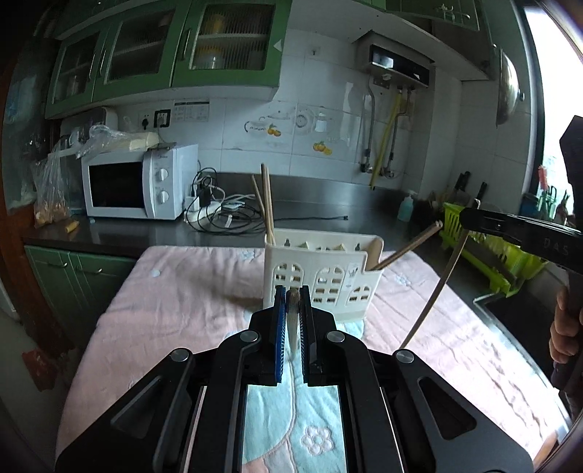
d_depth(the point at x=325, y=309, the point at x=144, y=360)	13 centimetres.
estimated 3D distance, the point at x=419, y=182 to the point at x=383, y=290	82 centimetres.
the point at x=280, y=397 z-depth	23 centimetres.
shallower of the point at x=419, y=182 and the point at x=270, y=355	The point at x=270, y=355.
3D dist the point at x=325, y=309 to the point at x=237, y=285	18 centimetres.
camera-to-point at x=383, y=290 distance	47 centimetres.
